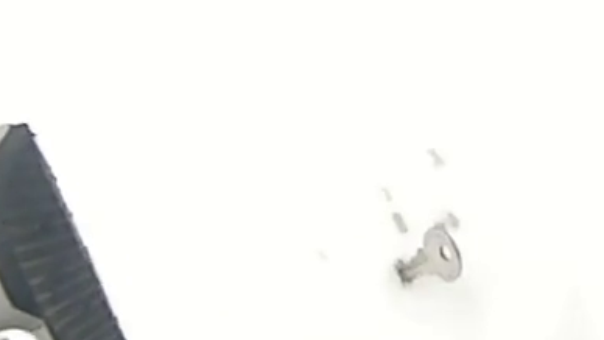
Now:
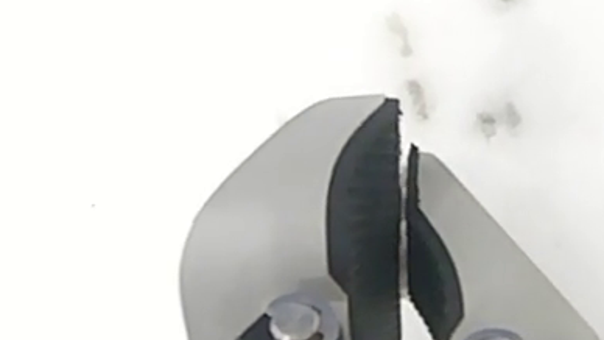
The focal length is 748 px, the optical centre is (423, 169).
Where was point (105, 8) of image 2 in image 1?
[192, 212]
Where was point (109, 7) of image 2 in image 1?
[195, 211]
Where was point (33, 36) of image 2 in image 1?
[140, 231]
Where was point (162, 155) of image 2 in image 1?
[230, 297]
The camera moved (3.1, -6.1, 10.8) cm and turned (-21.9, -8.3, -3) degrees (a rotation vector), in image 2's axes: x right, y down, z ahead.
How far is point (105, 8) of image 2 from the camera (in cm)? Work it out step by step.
Same point in image 1: (192, 212)
Lens distortion: small
Without the rotation = (192, 212) rotated by (21.9, 8.3, 3) degrees = (304, -90)
Disparity in x = 304 - 105 = 199 px
Pixels from centre = 304 - 423 = -119 px
Depth = (focal length * move right - pixels from centre * move ahead) / disparity = (748 * 3.1 - (-119) * 10.8) / 199 = (2318.8 - (-1285.2)) / 199 = 3604 / 199 = 18.1 cm
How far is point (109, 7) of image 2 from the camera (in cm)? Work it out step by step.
Same point in image 1: (195, 211)
Lens distortion: small
Without the rotation = (195, 211) rotated by (21.9, 8.3, 3) degrees = (307, -91)
Disparity in x = 307 - 109 = 198 px
Pixels from centre = 307 - 423 = -116 px
Depth = (focal length * move right - pixels from centre * move ahead) / disparity = (748 * 3.1 - (-116) * 10.8) / 198 = (2318.8 - (-1252.8)) / 198 = 3571.6 / 198 = 18.0 cm
